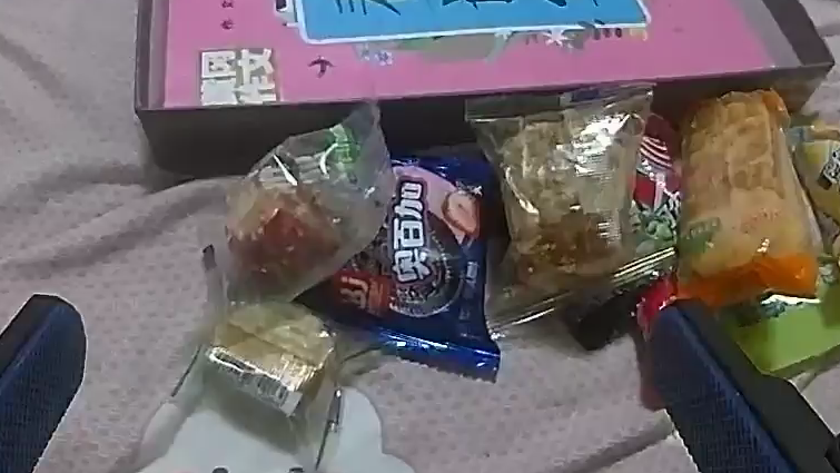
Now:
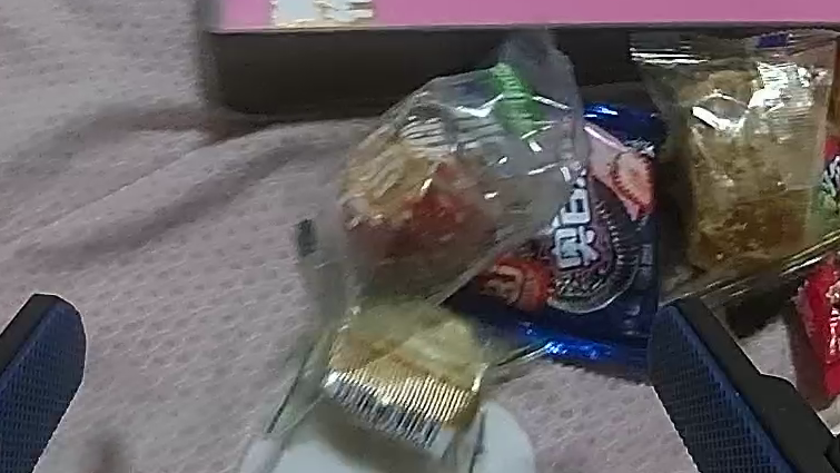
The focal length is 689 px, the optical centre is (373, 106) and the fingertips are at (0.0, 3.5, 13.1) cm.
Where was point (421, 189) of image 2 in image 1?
[272, 213]
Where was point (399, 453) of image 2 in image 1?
[270, 418]
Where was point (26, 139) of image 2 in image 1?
[13, 188]
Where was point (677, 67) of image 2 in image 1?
[499, 123]
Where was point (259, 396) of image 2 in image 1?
[170, 373]
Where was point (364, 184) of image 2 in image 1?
[236, 211]
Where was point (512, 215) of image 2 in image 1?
[340, 233]
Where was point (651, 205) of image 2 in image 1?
[476, 231]
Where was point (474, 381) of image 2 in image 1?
[320, 360]
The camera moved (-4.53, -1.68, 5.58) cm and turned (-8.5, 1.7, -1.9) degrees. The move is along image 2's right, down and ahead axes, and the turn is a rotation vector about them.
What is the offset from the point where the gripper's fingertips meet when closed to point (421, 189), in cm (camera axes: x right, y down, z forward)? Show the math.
Same point in image 1: (272, 213)
Lens distortion: small
With the camera's turn undone = (272, 213) rotated by (8.5, -1.7, 1.9) degrees = (250, 107)
Disparity in x = 250 − 421 = -171 px
Pixels from centre = 250 − 373 = -123 px
Depth = (focal length × move right − pixels from centre × move ahead) ÷ disparity = (689 × (-4.53) − (-123) × 5.58) ÷ (-171) = (-3121.17 − (-686.34)) ÷ (-171) = -2434.83 ÷ (-171) = 14.2 cm
Right of the camera = (x − centre x) × depth ÷ focal length = (421 − 373) × 14.2 ÷ 689 = 1.0 cm
Down from the camera = (y − centre y) × depth ÷ focal length = (189 − 106) × 14.2 ÷ 689 = 1.7 cm
Offset = (right, down, depth) − fingertips = (1.0, 1.7, 14.2) − (0.0, 3.5, 13.1) = (1.0, -1.8, 1.1) cm
Is that point where the fingertips would close? no
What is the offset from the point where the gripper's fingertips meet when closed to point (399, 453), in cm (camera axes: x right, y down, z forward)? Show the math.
Same point in image 1: (270, 418)
Lens distortion: significant, but it mostly cancels in the depth
With the camera's turn undone = (270, 418) rotated by (8.5, -1.7, 1.9) degrees = (247, 299)
Disparity in y = 299 − 453 = -154 px
Pixels from centre = 299 − 106 = 193 px
Depth = (focal length × move down − pixels from centre × move ahead) ÷ disparity = (689 × (-1.68) − 193 × 5.58) ÷ (-154) = (-1157.52 − 1076.94) ÷ (-154) = -2234.46 ÷ (-154) = 14.5 cm
Right of the camera ≈ 0.6 cm
Down from the camera ≈ 8.0 cm
Offset = (right, down, depth) − fingertips = (0.6, 8.0, 14.5) − (0.0, 3.5, 13.1) = (0.6, 4.5, 1.4) cm
Is that point where the fingertips would close? no
